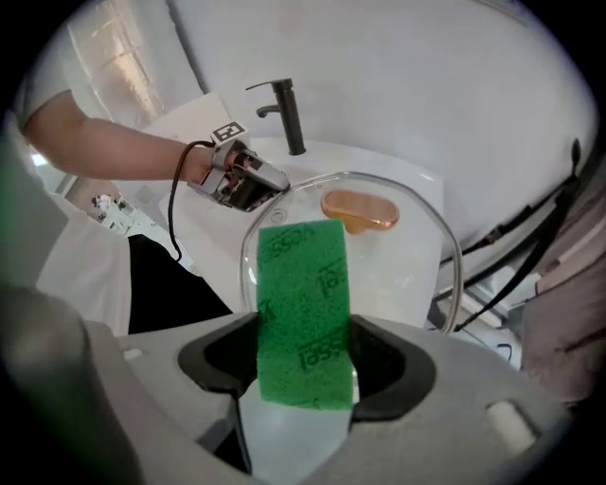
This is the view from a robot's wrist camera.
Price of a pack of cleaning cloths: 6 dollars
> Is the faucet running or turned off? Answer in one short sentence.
The faucet looks turned off, as no water is seen coming out.
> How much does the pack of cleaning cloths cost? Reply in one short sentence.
The pack of cleaning cloths costs 6 dollars.
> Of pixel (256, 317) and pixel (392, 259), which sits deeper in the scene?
pixel (392, 259)
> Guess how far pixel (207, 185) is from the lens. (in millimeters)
213 mm
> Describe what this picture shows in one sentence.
A gripper holds a green sponge in front of a round clear lid at a white sink, while a person's arm reaches in from the left with another gripper device.
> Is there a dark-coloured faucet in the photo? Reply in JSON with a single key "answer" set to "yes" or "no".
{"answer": "yes"}
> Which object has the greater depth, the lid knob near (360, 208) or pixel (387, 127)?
pixel (387, 127)
